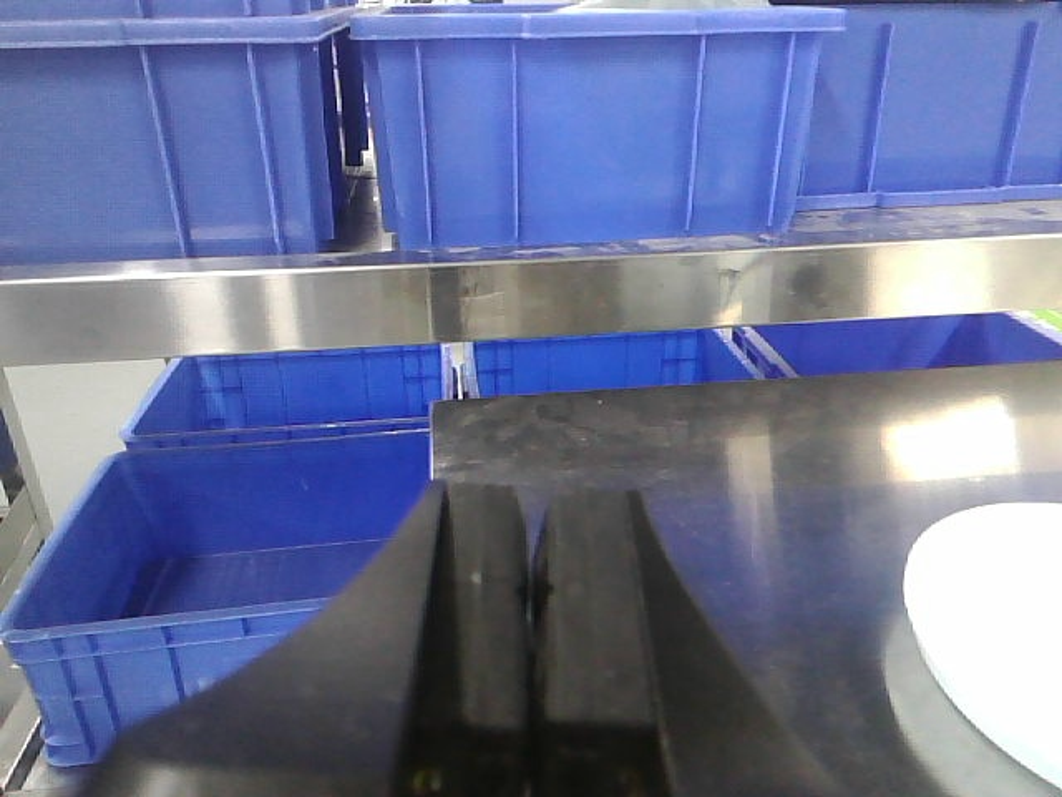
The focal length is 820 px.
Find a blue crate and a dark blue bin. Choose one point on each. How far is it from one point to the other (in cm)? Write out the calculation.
Blue crate: at (533, 125), depth ≈ 61.0 cm
Dark blue bin: at (938, 95), depth ≈ 72.4 cm
Gap across the image ≈ 36.5 cm
Depth gap = 72.4 - 61.0 = 11.4 cm
Distance = √(gap across the image² + depth gap²) = √(36.5² + 11.4²) = 38.2 cm
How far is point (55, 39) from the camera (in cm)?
50.7
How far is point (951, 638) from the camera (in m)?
0.361
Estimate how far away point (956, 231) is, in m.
0.616
